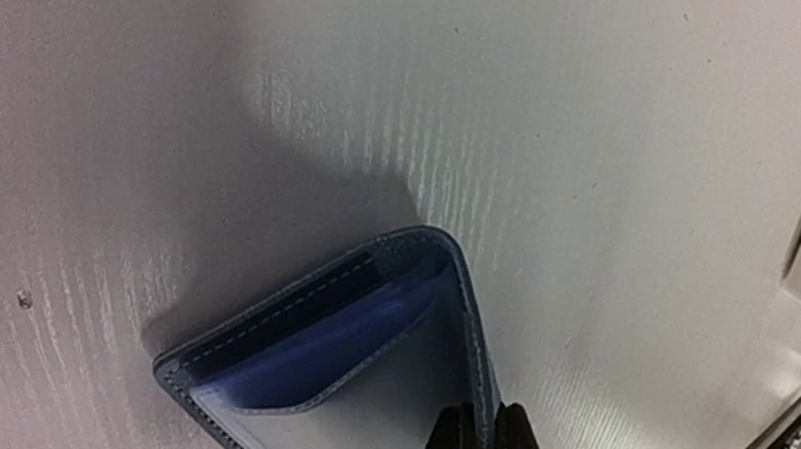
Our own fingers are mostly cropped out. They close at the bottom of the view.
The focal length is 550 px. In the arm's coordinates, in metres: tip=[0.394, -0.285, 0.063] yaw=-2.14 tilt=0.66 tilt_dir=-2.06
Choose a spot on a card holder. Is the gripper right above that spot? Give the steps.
Card holder: at (323, 387)
Going straight down, the gripper lands at: (402, 353)
Offset right in the picture ≈ -0.018 m
Offset up in the picture ≈ -0.007 m
Picture right, in the arm's axes = (cos(yaw), sin(yaw)) = (cos(-2.14), sin(-2.14)) = (-0.539, -0.842)
Picture up, in the arm's axes = (-sin(yaw), cos(yaw)) = (0.842, -0.539)
Move = offset right * picture right + offset up * picture up = -0.018 * (-0.539, -0.842) + (-0.007) * (0.842, -0.539) = (0.004, 0.019) m
Target = tip + move = (0.394, -0.285) + (0.004, 0.019) = (0.398, -0.266) m
Distance to move = sqrt(0.004^2 + 0.019^2) = 0.019 m
Lined up (within 0.02 m)? 0.019 < 0.02, so yes
